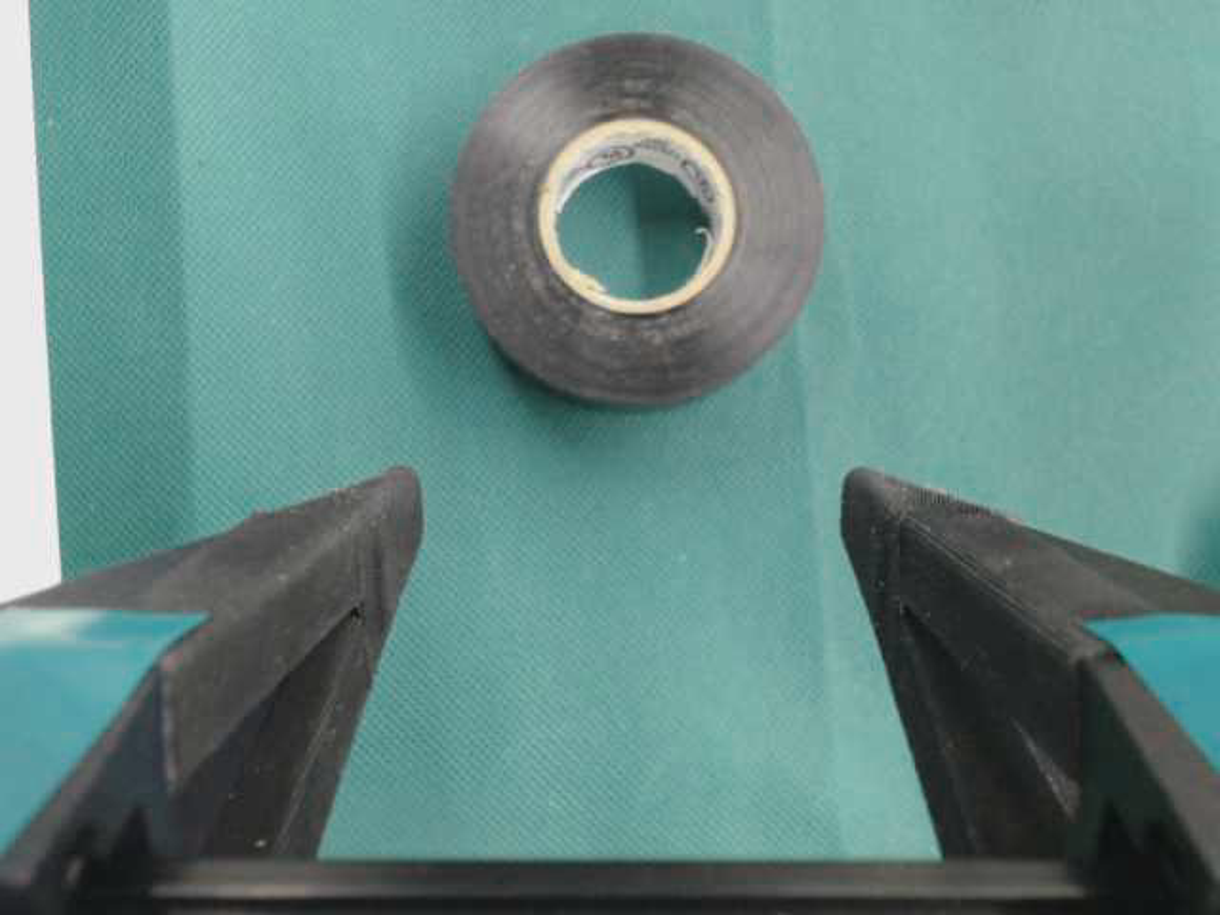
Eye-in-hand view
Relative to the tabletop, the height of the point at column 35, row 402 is 36 mm.
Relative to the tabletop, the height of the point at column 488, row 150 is 18 mm.
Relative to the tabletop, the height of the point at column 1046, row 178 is 0 mm.
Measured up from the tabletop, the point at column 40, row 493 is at 35 mm.
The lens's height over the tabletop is 236 mm.
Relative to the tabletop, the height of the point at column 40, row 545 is 35 mm.
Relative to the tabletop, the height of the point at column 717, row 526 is 0 mm.
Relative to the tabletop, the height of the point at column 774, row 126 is 19 mm.
